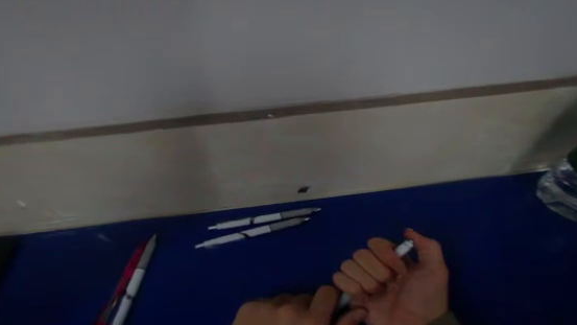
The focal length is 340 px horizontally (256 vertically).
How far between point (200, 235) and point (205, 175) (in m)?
0.101

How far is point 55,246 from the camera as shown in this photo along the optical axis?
0.403 metres

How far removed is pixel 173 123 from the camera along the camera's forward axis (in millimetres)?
326

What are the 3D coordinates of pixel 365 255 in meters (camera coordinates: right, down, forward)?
(0.071, 0.115, 0.339)

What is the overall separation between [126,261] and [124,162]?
0.501 ft

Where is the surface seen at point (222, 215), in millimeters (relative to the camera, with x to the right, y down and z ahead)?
(-88, 90, 440)

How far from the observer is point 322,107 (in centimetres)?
33.8

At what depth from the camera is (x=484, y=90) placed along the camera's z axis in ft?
1.189

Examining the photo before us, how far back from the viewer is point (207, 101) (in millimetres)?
315

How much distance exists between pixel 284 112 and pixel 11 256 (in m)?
0.400

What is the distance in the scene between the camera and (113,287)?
14.21 inches

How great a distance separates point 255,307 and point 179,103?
0.253 meters

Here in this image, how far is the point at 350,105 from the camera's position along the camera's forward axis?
1.118ft

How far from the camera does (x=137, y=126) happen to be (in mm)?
322

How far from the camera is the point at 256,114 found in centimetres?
33.3

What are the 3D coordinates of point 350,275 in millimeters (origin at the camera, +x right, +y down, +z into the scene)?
(55, 135, 327)

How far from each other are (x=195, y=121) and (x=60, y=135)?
5.31 inches
